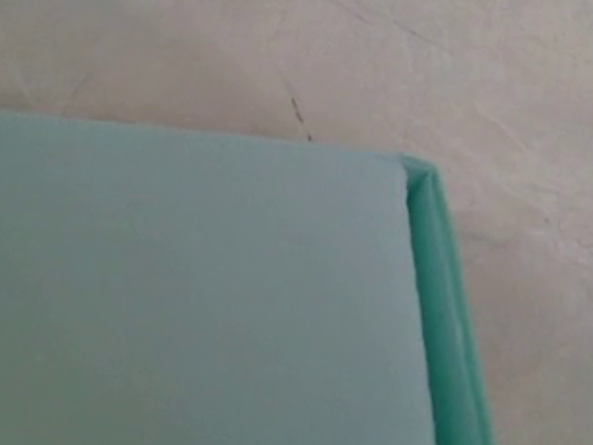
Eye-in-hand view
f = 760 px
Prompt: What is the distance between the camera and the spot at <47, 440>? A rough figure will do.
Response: 2in.

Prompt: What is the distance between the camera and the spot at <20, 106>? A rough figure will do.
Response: 8in.

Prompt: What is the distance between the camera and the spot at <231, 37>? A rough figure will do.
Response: 9in.

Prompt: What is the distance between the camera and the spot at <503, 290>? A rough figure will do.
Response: 8in.

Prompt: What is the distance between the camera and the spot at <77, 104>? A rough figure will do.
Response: 8in.

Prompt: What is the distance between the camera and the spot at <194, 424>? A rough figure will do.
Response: 2in.

